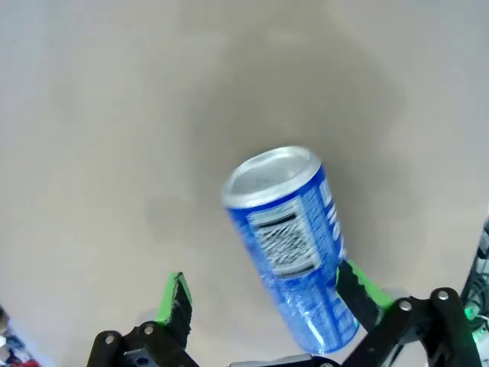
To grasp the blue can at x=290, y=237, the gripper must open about 4.5 centimetres.
